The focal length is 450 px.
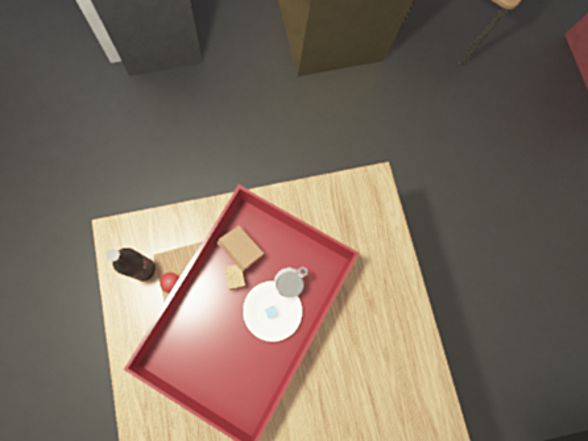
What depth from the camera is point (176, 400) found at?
45.55 inches

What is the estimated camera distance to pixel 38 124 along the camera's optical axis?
2.114m

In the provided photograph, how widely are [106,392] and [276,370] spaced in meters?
0.994

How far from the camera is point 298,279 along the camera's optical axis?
1297 millimetres

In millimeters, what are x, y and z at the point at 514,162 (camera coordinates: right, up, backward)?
(1079, 285, -2277)

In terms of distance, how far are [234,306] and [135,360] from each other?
31.6 cm

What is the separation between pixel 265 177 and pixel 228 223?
793 mm

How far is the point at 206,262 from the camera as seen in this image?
1.359m

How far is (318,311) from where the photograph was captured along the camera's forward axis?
135.7cm

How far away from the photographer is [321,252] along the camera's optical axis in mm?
1398

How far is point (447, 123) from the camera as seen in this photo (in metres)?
2.296

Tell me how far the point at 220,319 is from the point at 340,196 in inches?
21.16

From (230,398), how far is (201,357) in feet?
0.466

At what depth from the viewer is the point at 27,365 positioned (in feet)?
6.134

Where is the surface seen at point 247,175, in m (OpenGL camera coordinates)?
(-0.228, 0.216, -2.146)

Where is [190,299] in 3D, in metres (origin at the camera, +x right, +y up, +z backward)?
(-0.314, -0.240, -1.331)

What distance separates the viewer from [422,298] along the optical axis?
139.6 centimetres
